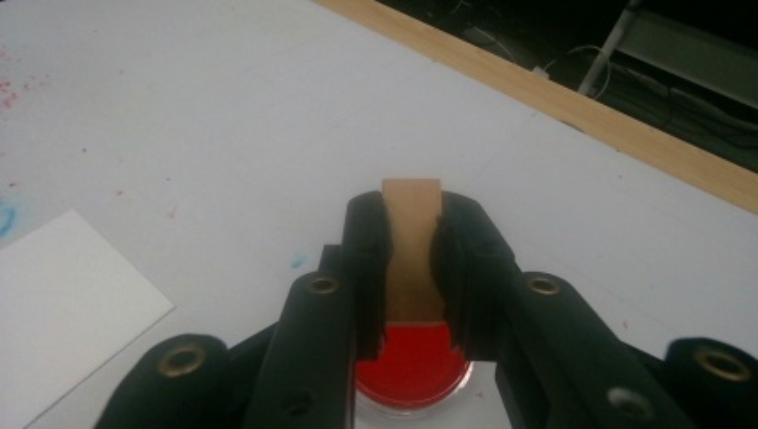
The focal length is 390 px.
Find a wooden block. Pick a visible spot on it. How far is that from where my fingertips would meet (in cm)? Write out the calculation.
Where the fingertips would meet: at (408, 244), depth ≈ 11.2 cm
Wooden block: at (412, 193), depth ≈ 10.3 cm
Forward = object depth - fingertip depth = 10.3 - 11.2 = -0.9 cm
Right of the fingertips ≈ 0.0 cm
Down from the fingertips ≈ -1.4 cm
Distance = √(forward² + right² + down²) = √((-0.9)² + 0.0² + (-1.4)²) = 1.7 cm
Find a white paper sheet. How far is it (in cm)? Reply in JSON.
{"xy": [79, 301], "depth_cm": 21.8}
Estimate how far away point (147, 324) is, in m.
0.21
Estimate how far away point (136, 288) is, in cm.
22.6
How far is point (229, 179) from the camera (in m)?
0.28
